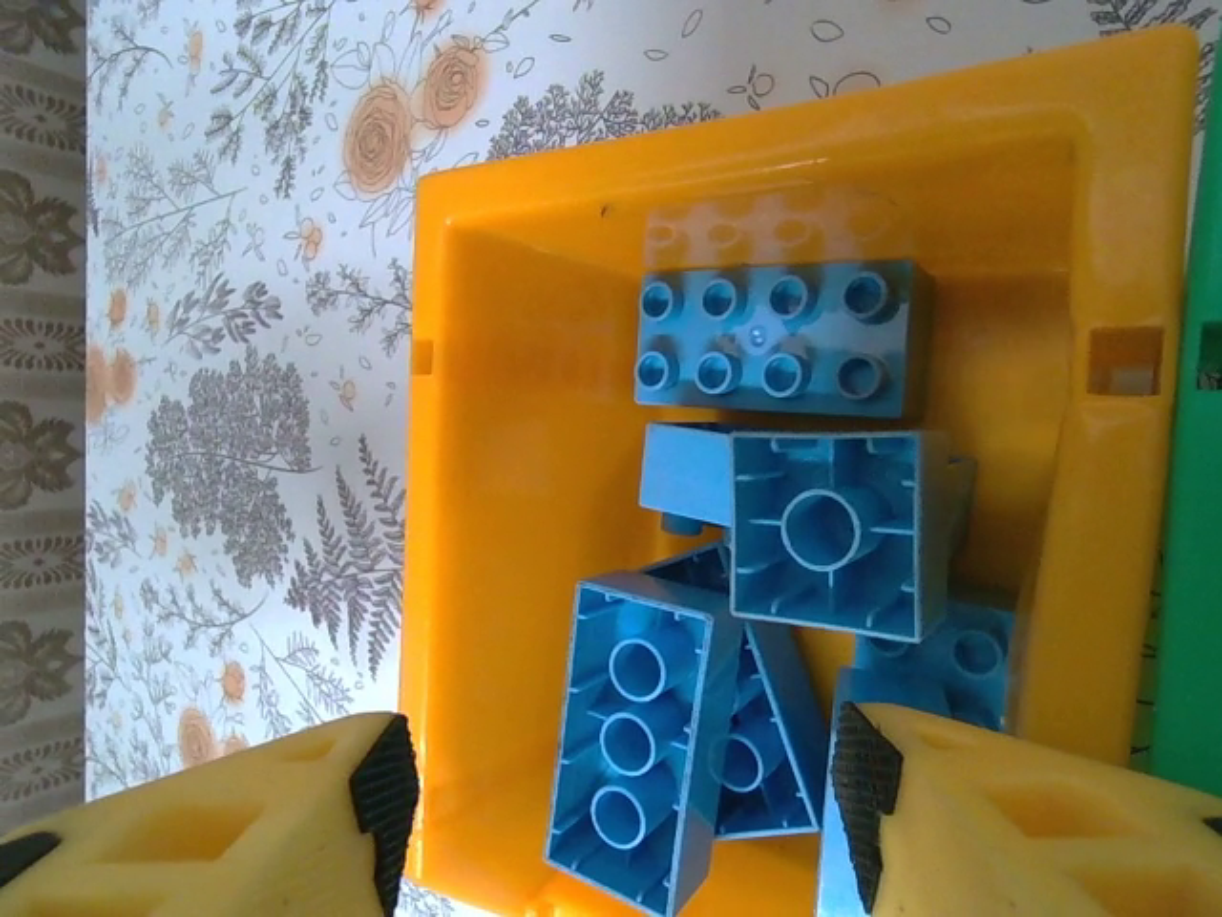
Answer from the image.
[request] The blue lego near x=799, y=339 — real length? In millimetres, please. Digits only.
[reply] 60
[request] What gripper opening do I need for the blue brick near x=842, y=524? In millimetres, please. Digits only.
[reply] 37
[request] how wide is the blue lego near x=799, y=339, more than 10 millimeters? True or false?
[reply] True.
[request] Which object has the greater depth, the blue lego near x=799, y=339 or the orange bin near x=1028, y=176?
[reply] blue lego
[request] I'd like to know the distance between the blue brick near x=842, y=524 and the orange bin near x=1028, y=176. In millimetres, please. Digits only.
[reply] 60
